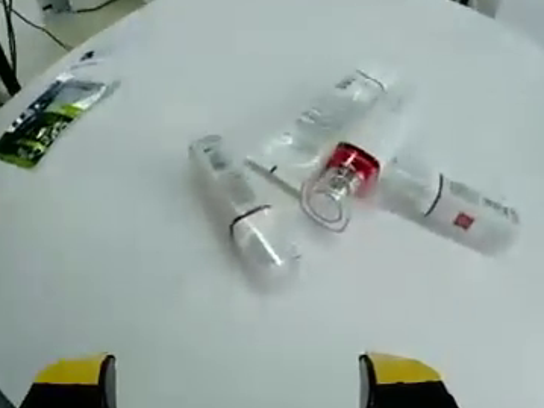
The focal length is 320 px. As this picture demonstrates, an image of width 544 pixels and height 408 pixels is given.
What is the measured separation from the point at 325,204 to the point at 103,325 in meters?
0.17

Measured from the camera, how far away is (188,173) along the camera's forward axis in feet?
0.85

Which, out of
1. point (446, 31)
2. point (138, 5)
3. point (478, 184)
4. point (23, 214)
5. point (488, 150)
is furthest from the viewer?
point (138, 5)

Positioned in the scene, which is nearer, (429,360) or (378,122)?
(429,360)

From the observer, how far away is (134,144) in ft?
0.92

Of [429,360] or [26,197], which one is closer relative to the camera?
[429,360]

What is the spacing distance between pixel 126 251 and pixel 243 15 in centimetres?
44.9

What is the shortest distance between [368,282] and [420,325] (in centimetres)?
4.8

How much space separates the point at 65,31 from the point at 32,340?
135.01 inches

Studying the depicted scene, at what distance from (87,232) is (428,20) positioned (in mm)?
733

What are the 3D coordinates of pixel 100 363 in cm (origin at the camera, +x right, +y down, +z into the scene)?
(-5.5, 5.3, 8.5)

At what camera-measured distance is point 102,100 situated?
325 mm

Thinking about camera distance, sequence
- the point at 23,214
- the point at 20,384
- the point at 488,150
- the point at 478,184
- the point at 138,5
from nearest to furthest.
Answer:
the point at 20,384, the point at 23,214, the point at 478,184, the point at 488,150, the point at 138,5

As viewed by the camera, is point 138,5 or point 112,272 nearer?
point 112,272

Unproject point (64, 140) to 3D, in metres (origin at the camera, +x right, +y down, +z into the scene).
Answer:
(-0.218, -0.071, 0.285)

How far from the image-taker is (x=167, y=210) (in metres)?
0.24

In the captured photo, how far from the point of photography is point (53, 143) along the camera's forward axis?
0.28 metres

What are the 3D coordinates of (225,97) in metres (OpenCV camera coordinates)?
(-0.048, -0.113, 0.325)

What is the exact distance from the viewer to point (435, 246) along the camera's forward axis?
227mm

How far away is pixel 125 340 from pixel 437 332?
0.21 m

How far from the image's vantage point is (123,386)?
0.16 metres

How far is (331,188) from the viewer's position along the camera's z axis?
0.22 metres

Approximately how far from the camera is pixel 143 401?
15.3cm
